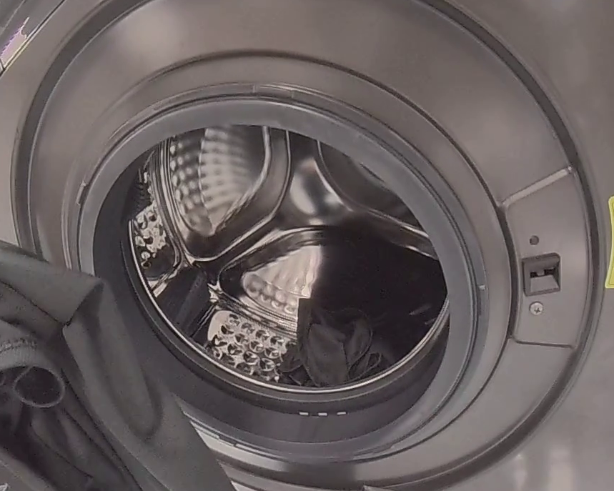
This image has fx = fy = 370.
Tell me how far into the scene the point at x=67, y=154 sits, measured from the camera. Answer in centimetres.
I'd estimate 24.2 cm.
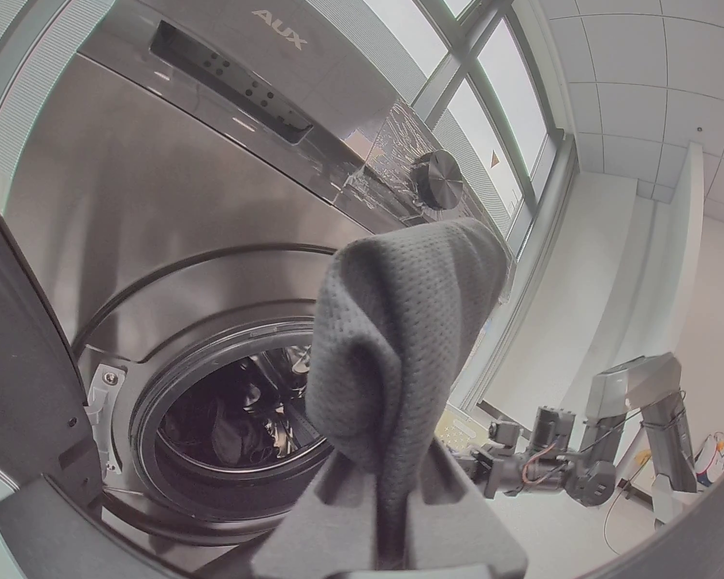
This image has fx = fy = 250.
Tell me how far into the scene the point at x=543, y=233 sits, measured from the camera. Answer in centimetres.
I'd estimate 187.7 cm.
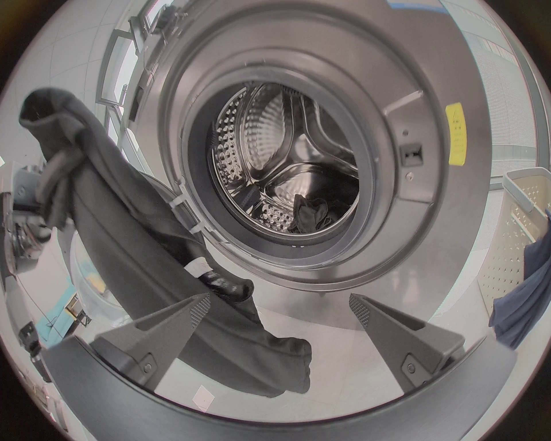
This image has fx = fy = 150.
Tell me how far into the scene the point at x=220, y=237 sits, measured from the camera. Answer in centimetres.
I'd estimate 35.4 cm.
